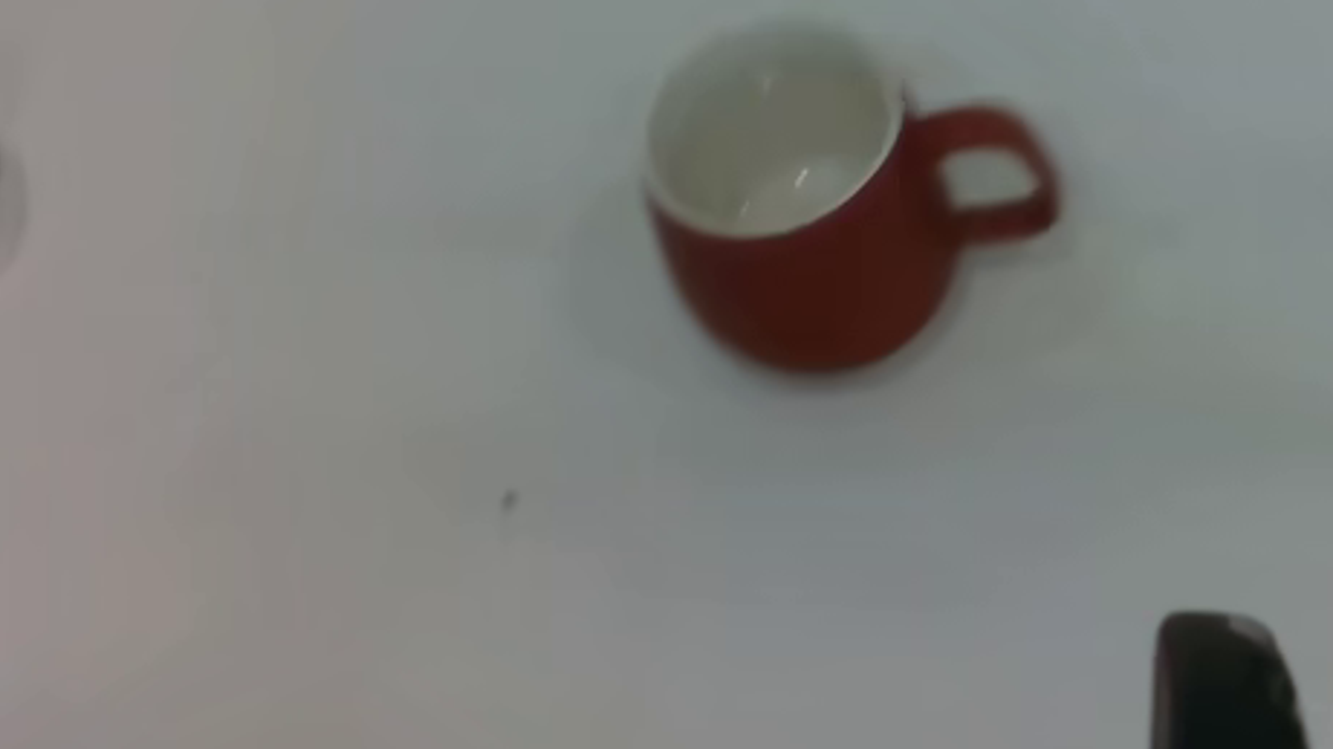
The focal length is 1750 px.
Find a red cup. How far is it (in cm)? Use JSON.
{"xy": [811, 227], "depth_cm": 45.2}
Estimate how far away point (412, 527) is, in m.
0.521
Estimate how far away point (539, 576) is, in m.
0.504
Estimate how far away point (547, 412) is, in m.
0.532
